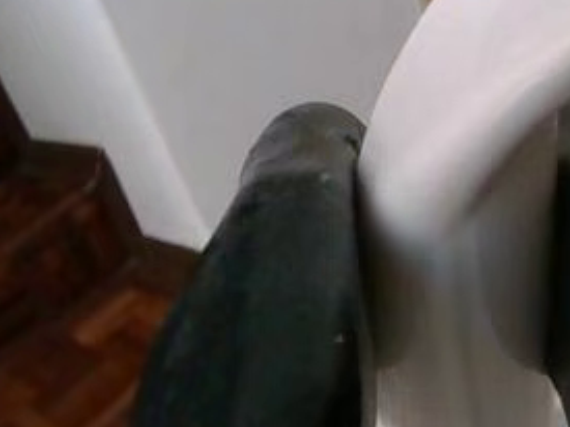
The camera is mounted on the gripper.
More than 10 centimetres between the camera and pixel (531, 135)?
Answer:
No.
More than 19 centimetres between the camera and pixel (513, 345)?
Answer:
No.
More than 20 centimetres between the camera and pixel (537, 264)?
Answer:
No.
More than 3.7 centimetres between the camera and pixel (533, 405)?
Answer:
Yes.
More than 5 centimetres between the camera and pixel (388, 200)?
Answer:
Yes.
